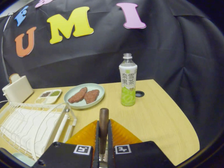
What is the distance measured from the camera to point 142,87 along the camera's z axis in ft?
1.567

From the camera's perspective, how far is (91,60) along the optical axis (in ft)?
1.851

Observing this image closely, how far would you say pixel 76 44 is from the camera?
0.511 m

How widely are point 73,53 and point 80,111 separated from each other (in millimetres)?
437

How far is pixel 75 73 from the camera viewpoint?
59.5 centimetres

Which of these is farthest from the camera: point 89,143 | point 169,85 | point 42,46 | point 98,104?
point 169,85

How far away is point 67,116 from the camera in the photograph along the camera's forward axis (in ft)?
0.910

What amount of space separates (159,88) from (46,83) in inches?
32.14

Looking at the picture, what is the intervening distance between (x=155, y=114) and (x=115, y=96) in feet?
0.662

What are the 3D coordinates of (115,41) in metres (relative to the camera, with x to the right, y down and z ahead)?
(0.029, -0.306, 0.515)

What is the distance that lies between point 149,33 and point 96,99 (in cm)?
58.6

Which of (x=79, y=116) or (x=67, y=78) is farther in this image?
(x=67, y=78)

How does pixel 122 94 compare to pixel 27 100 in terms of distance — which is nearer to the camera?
pixel 122 94

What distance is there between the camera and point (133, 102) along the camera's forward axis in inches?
13.12

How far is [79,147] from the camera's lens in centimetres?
5.9

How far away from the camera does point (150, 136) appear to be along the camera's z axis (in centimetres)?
19.7

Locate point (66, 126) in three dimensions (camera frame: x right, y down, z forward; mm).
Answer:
(-151, 164, 246)
